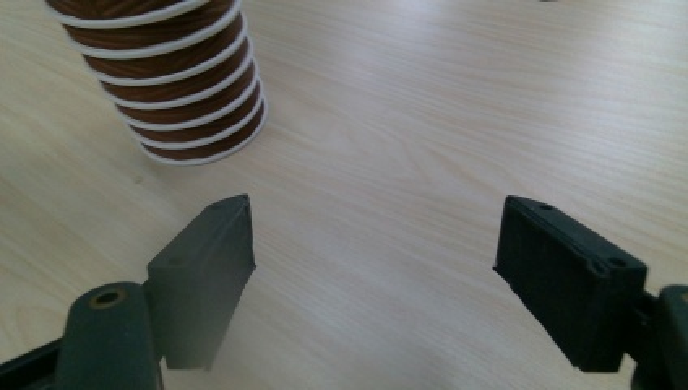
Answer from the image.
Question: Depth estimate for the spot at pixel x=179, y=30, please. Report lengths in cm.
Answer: 16.0

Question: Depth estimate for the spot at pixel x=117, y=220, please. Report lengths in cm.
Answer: 19.3

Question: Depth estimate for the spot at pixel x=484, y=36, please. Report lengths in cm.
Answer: 29.3

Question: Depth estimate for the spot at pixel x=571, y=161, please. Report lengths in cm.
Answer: 20.5

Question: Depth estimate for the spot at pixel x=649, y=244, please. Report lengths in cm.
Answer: 17.1

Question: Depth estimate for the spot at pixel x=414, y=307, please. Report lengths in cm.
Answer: 15.7

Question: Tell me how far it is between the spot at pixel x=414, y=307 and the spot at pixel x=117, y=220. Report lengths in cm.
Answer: 16.5

